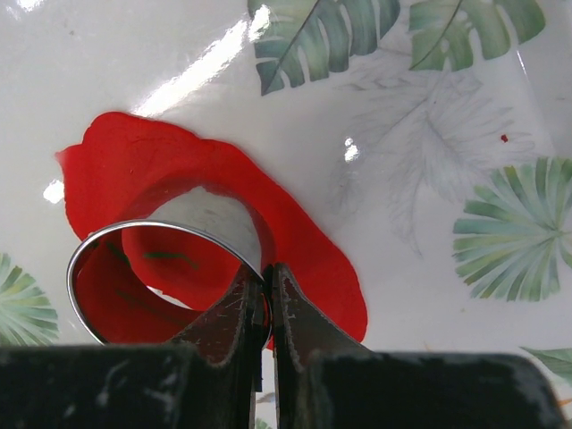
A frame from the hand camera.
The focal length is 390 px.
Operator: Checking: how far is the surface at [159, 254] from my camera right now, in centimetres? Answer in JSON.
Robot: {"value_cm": 16.3}
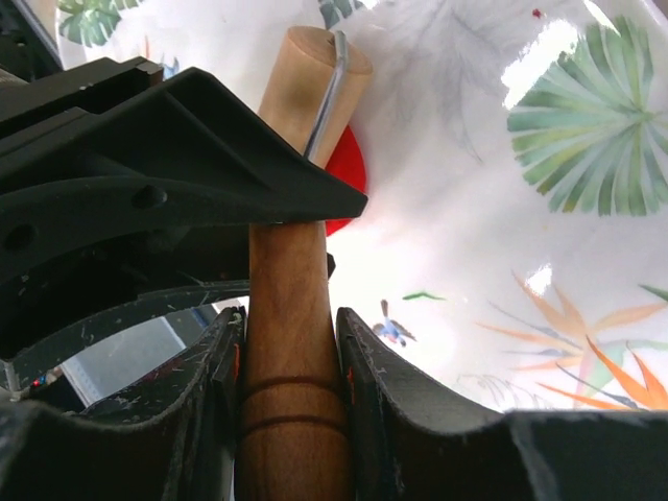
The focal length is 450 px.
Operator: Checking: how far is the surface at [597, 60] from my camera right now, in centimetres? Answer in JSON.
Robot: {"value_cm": 16.2}
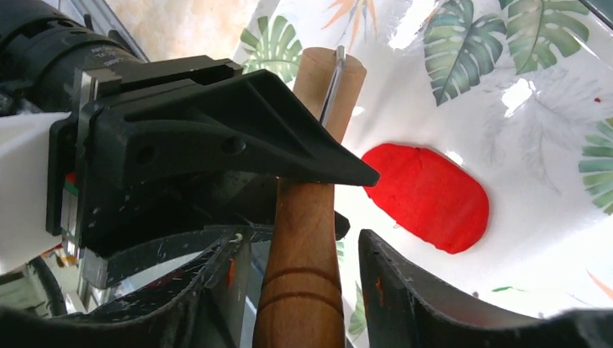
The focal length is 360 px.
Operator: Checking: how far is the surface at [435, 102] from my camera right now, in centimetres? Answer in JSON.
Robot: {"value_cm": 27.4}
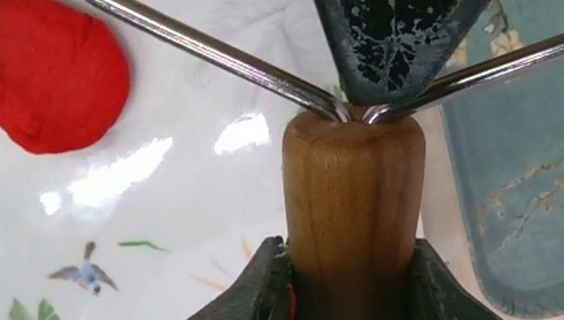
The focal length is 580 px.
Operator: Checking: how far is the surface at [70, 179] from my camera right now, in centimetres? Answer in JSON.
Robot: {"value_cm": 29.9}
